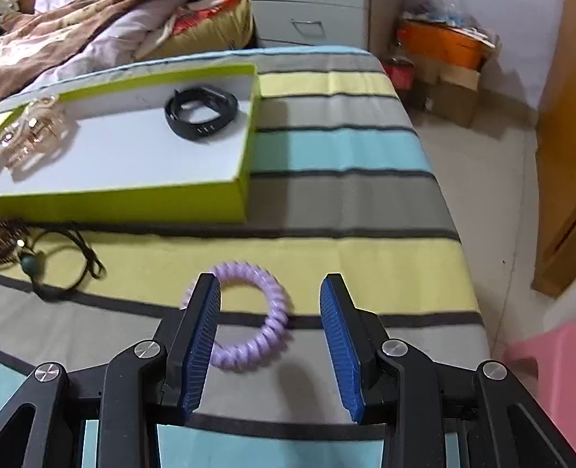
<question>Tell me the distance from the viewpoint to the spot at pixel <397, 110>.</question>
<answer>261 mm.</answer>
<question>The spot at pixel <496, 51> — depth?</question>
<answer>842 mm.</answer>
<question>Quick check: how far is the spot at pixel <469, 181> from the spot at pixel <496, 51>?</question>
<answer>455 mm.</answer>
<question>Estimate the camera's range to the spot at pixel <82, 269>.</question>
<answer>177 mm.</answer>
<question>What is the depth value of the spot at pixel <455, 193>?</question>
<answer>877 mm.</answer>
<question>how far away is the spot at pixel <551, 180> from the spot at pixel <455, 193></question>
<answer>297 mm.</answer>
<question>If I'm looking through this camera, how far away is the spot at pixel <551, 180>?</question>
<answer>722 mm.</answer>
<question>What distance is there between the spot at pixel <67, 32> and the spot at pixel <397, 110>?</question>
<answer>1115 mm.</answer>
